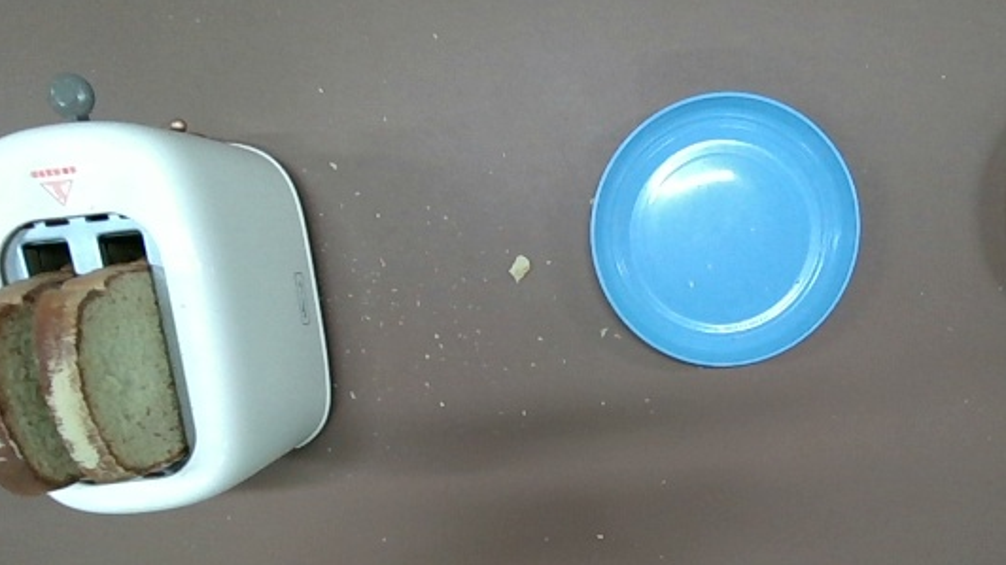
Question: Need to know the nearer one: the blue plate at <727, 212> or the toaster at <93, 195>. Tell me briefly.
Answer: Going with the toaster.

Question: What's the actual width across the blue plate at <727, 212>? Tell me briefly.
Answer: Probably around 0.198 metres.

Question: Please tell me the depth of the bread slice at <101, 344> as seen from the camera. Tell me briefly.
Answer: The depth is 0.357 metres.

